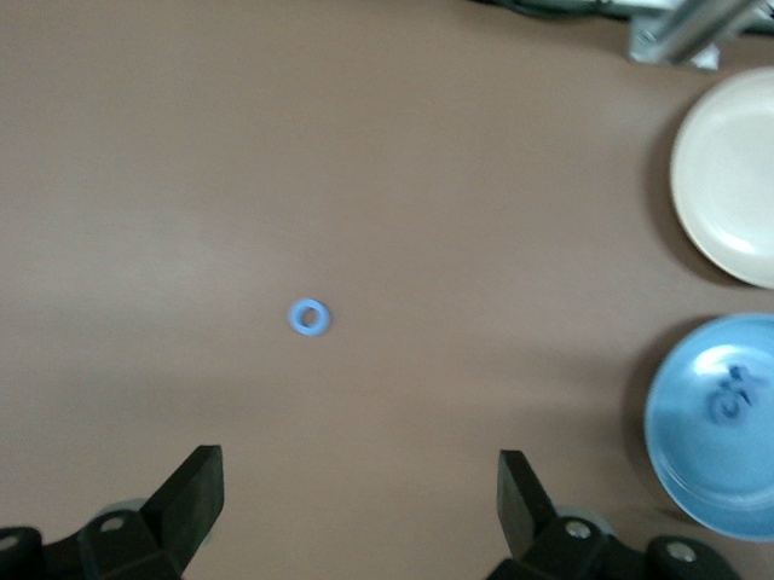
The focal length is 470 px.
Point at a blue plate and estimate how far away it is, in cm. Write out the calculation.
Location: (710, 399)
Edge pixels: (709, 323), (709, 527)
Apparent span = 527 - 323 = 204 px
Actual span: about 17.5 cm
Depth = focal length * actual span / apparent span = 470 * 17.5 / 204 = 40.3 cm
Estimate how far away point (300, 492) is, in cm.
41.8
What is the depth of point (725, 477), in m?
0.424
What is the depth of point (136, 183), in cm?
42.2
